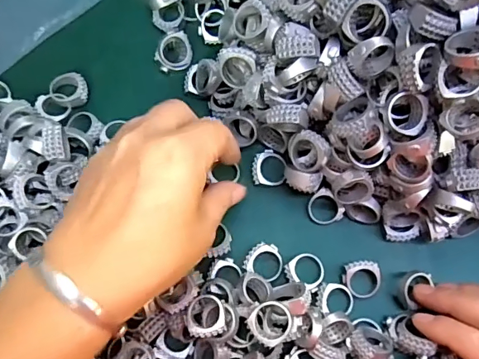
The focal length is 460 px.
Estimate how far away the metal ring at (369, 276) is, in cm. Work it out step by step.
Endpoints: (341, 279), (381, 279)
Real span ≈ 2.5 cm
Span in pixels = 381 - 341 = 40 px
Depth = focal length * real span / span in pixels = 460 * 2.5 / 40 = 28.8 cm
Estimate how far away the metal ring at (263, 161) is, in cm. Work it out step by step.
Endpoints: (268, 150), (268, 186)
Real span ≈ 2.4 cm
Span in pixels = 186 - 150 = 36 px
Depth = focal length * real span / span in pixels = 460 * 2.4 / 36 = 30.7 cm
